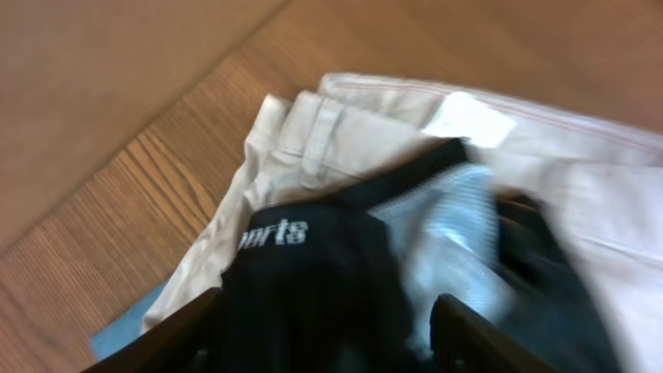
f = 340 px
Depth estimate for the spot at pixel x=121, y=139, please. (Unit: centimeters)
27.7 centimeters
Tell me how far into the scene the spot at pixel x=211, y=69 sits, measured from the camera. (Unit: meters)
0.289 meters
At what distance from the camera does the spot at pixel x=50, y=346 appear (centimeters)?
25.9 centimeters
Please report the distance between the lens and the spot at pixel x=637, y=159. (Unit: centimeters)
18.1 centimeters
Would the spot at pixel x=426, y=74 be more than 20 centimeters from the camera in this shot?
yes
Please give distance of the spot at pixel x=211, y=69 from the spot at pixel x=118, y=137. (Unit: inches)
3.7 inches
